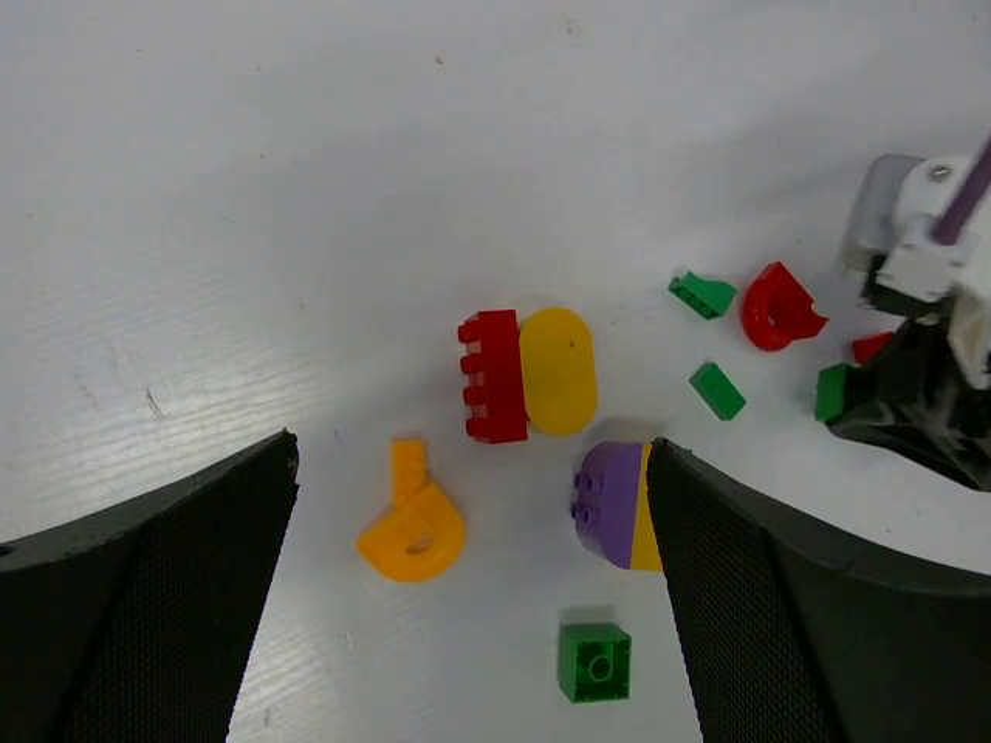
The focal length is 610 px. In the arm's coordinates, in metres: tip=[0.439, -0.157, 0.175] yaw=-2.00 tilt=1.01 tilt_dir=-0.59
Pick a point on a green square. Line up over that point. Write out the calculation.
Green square: at (593, 650)
Where the gripper would land: (403, 443)
Error right in the picture ~ 0.099 m
Error up in the picture ~ -0.104 m
Picture right, in the arm's axes = (cos(yaw), sin(yaw)) = (cos(-2.00), sin(-2.00)) = (-0.416, -0.909)
Picture up, in the arm's axes = (-sin(yaw), cos(yaw)) = (0.909, -0.416)
Move = error right * picture right + error up * picture up = 0.099 * (-0.416, -0.909) + (-0.104) * (0.909, -0.416) = (-0.136, -0.047) m
New position = tip + move = (0.439, -0.157) + (-0.136, -0.047) = (0.303, -0.204) m
Distance to move = sqrt((-0.136)**2 + (-0.047)**2) = 0.144 m
Lined up to begin with (within 0.02 m)? 0.144 >= 0.02, so no
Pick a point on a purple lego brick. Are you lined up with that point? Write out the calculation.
Purple lego brick: at (607, 483)
Where the gripper would land: (403, 443)
Error right in the picture ~ 0.100 m
Error up in the picture ~ -0.018 m
Picture right, in the arm's axes = (cos(yaw), sin(yaw)) = (cos(-2.00), sin(-2.00)) = (-0.416, -0.909)
Picture up, in the arm's axes = (-sin(yaw), cos(yaw)) = (0.909, -0.416)
Move = error right * picture right + error up * picture up = 0.100 * (-0.416, -0.909) + (-0.018) * (0.909, -0.416) = (-0.058, -0.083) m
New position = tip + move = (0.439, -0.157) + (-0.058, -0.083) = (0.381, -0.240) m
Distance to move = sqrt((-0.058)**2 + (-0.083)**2) = 0.101 m
Lined up (within 0.02 m)? 0.101 >= 0.02, so no
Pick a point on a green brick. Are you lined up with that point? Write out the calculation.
Green brick: at (709, 383)
Where the gripper would land: (403, 443)
Error right in the picture ~ 0.172 m
Error up in the picture ~ 0.037 m
Picture right, in the arm's axes = (cos(yaw), sin(yaw)) = (cos(-2.00), sin(-2.00)) = (-0.416, -0.909)
Picture up, in the arm's axes = (-sin(yaw), cos(yaw)) = (0.909, -0.416)
Move = error right * picture right + error up * picture up = 0.172 * (-0.416, -0.909) + 0.037 * (0.909, -0.416) = (-0.038, -0.172) m
New position = tip + move = (0.439, -0.157) + (-0.038, -0.172) = (0.401, -0.329) m
Distance to move = sqrt((-0.038)**2 + (-0.172)**2) = 0.176 m
Lined up (within 0.02 m)? 0.176 >= 0.02, so no
